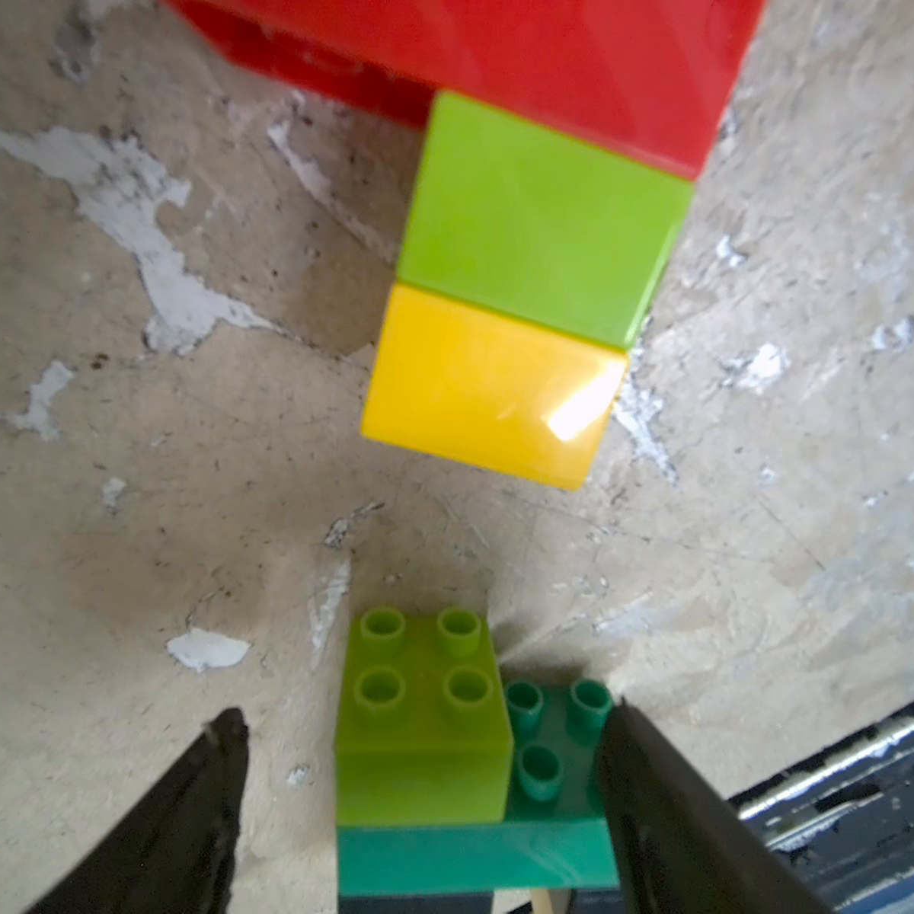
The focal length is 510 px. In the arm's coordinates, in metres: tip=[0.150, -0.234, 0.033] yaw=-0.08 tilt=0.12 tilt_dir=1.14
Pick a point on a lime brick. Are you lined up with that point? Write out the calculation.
Lime brick: at (421, 759)
Spot straight below the gripper: (436, 738)
Error right in the picture ≈ -0.003 m
Error up in the picture ≈ 0.002 m
Picture right, in the arm's axes = (cos(yaw), sin(yaw)) = (cos(-0.08), sin(-0.08)) = (0.997, -0.080)
Picture up, in the arm's axes = (-sin(yaw), cos(yaw)) = (0.080, 0.997)
Move = error right · picture right + error up · picture up = -0.003 · (0.997, -0.080) + 0.002 · (0.080, 0.997) = (-0.003, 0.002) m
Target = tip + move = (0.150, -0.234) + (-0.003, 0.002) = (0.147, -0.232) m
Distance to move = √((-0.003)² + 0.002²) = 0.004 m
Lined up (within 0.02 m)? 0.004 < 0.02, so yes
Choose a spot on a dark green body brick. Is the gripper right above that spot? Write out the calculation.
Dark green body brick: at (556, 736)
Spot straight below the gripper: (436, 738)
Error right in the picture ≈ 0.027 m
Error up in the picture ≈ -0.014 m
Picture right, in the arm's axes = (cos(yaw), sin(yaw)) = (cos(-0.08), sin(-0.08)) = (0.997, -0.080)
Picture up, in the arm's axes = (-sin(yaw), cos(yaw)) = (0.080, 0.997)
Move = error right · picture right + error up · picture up = 0.027 · (0.997, -0.080) + (-0.014) · (0.080, 0.997) = (0.026, -0.016) m
Target = tip + move = (0.150, -0.234) + (0.026, -0.016) = (0.176, -0.250) m
Distance to move = √(0.026² + (-0.016)²) = 0.031 m
Lined up (within 0.02 m)? 0.031 ≥ 0.02, so no
